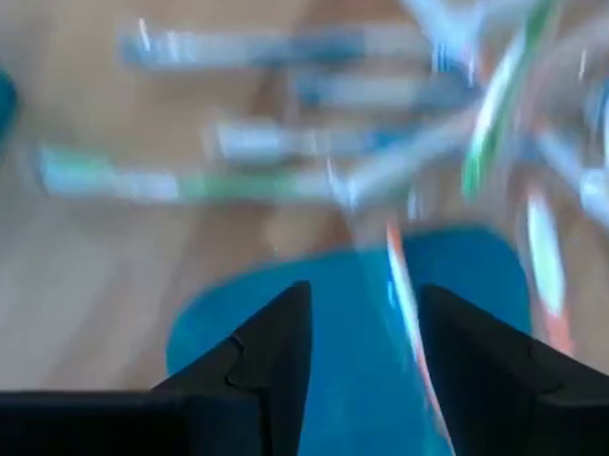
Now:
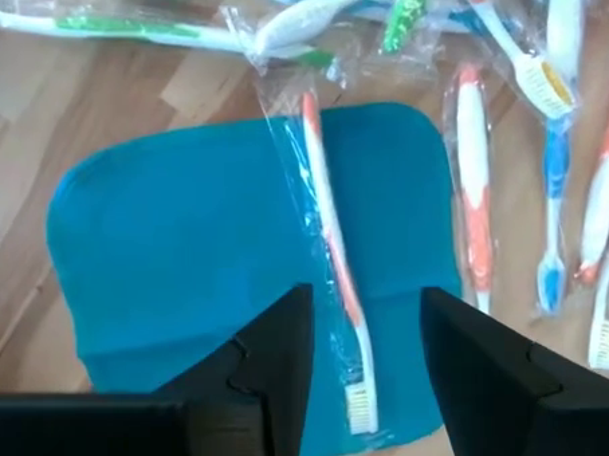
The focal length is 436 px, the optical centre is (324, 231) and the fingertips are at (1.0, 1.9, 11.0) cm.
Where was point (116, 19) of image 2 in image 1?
[226, 183]
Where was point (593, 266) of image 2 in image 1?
out of view
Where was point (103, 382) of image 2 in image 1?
out of view
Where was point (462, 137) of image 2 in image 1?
[534, 251]
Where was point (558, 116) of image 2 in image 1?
out of view
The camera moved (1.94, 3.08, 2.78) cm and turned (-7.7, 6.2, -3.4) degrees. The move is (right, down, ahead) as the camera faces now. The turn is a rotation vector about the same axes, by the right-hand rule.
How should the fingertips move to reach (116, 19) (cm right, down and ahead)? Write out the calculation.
Same point in image 1: (226, 183)
Lens distortion: small
Without the rotation = (226, 183) rotated by (7.7, -6.2, 3.4) degrees = (177, 112)
Parallax in y = 112 - 19 = 93 px
Pixels from centre = 112 - 231 = -119 px
Depth = (focal length * move down - pixels from centre * move ahead) / parallax = (436 * 3.08 - (-119) * 2.78) / 93 = (1342.88 - (-330.82)) / 93 = 1673.7 / 93 = 18.0 cm
Right of the camera ~ -8.7 cm
Down from the camera ~ -8.9 cm
Offset = (right, down, depth) - fingertips = (-8.7, -8.9, 18.0) - (1.0, 1.9, 11.0) = (-9.7, -10.8, 7.0) cm
Between the fingers? no
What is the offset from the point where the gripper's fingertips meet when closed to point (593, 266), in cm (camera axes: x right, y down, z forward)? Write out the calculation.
Same point in image 1: out of view, so can't triangulate
Estimated depth ~ 24.4 cm
Right of the camera ~ 15.2 cm
Down from the camera ~ 2.0 cm
Offset = (right, down, depth) - fingertips = (15.2, 2.0, 24.4) - (1.0, 1.9, 11.0) = (14.2, 0.1, 13.4) cm
Between the fingers? no
